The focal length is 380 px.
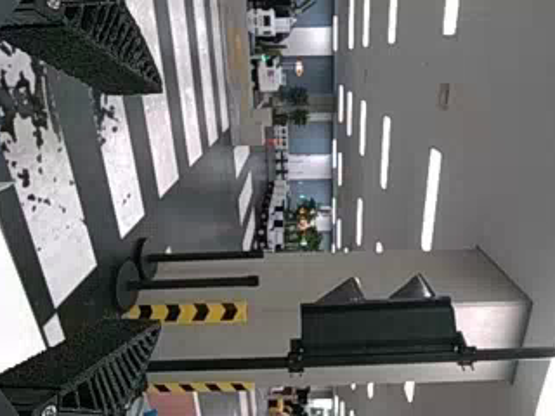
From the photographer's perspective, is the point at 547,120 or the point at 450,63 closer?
the point at 547,120

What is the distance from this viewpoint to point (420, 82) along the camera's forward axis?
4.51m

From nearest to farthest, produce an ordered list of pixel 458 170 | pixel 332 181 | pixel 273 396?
pixel 458 170 < pixel 273 396 < pixel 332 181

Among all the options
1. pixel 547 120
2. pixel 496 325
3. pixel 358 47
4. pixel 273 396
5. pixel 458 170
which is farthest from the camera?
pixel 273 396

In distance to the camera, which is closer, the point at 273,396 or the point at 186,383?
the point at 186,383

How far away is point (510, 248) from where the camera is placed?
2.62 metres

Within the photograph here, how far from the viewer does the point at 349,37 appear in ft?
32.76

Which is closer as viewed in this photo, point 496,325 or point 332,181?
point 496,325

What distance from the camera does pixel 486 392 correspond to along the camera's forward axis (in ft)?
9.70

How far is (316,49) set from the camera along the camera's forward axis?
13.44 meters

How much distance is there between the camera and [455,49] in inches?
136.56

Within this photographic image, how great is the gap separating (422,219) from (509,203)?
1.97m

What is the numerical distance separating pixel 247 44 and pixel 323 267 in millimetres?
5742

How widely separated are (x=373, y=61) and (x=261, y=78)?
2.67m

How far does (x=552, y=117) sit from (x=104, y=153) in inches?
106.45

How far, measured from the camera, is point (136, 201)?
275.3 centimetres

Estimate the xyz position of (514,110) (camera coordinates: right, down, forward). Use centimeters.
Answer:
(166.8, -69.2, 251.9)

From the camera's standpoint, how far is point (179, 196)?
369.7 centimetres

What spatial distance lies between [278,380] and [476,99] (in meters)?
2.76

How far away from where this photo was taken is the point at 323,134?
573.09 inches

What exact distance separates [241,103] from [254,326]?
5.03m

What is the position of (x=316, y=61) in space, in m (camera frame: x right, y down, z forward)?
(1.440, -5.351, 13.592)

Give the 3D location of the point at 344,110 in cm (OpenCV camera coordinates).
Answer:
(208.9, -305.0, 1155.6)
